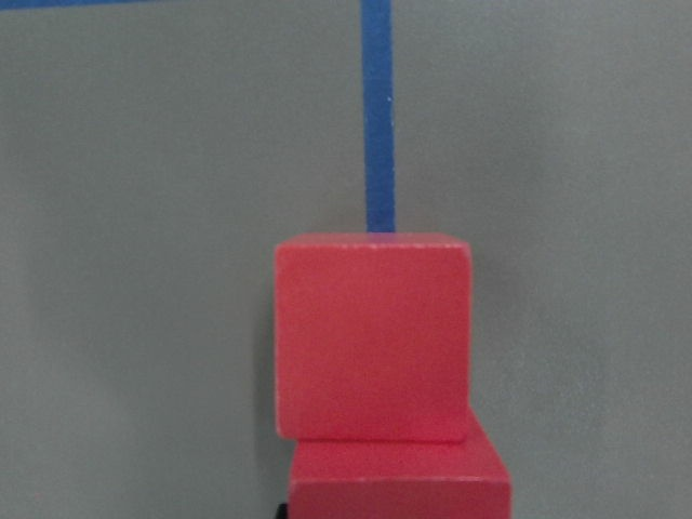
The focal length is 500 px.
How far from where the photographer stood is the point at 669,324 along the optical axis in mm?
170

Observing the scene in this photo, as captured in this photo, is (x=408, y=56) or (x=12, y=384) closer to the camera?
(x=408, y=56)

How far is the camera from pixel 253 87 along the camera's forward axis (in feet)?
0.552

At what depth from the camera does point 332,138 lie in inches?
6.64

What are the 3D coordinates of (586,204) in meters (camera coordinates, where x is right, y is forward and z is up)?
(0.080, 0.167, 0.018)

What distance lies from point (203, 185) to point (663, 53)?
0.517 ft

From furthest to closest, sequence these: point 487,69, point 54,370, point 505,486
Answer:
1. point 54,370
2. point 487,69
3. point 505,486

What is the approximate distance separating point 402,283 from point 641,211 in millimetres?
98

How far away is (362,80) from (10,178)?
0.129 m

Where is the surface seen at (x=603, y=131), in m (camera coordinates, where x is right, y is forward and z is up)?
(0.085, 0.164, 0.042)

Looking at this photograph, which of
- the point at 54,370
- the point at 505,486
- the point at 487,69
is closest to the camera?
the point at 505,486

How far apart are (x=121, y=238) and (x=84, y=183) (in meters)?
0.023

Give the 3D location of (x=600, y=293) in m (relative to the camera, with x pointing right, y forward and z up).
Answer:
(0.087, 0.170, -0.012)

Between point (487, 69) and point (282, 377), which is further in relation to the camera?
point (487, 69)

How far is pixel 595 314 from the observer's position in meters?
0.171

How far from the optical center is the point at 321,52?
0.544 feet

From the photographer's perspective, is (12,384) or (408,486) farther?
(12,384)

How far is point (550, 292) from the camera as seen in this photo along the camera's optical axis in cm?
17.1

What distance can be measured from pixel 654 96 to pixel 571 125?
28 millimetres

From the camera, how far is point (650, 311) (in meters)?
0.170

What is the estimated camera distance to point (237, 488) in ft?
0.607

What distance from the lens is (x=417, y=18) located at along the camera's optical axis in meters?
0.163

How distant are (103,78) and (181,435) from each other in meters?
0.130
